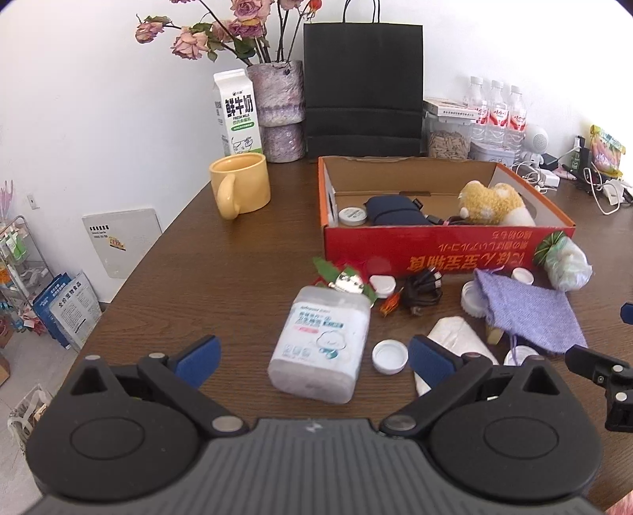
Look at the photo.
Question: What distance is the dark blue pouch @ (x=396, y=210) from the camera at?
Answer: It's about 362 millimetres away.

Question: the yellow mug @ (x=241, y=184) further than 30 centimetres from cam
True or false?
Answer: True

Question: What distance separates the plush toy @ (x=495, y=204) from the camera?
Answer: Close to 333 millimetres.

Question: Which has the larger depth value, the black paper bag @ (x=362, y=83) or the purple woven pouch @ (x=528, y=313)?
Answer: The black paper bag is the more distant one.

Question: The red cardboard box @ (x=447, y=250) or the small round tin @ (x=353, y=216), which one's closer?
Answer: the red cardboard box

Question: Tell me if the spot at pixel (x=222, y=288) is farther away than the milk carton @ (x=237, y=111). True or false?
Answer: False

